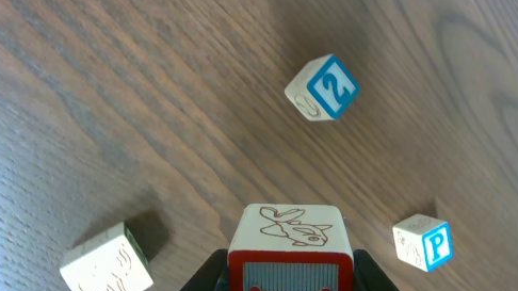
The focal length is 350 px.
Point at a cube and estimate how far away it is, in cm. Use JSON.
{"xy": [323, 89], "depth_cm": 20.8}
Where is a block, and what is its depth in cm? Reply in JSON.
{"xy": [290, 254], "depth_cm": 8.0}
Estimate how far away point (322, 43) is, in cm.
24.1
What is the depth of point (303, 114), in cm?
23.6
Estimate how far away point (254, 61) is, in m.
0.22
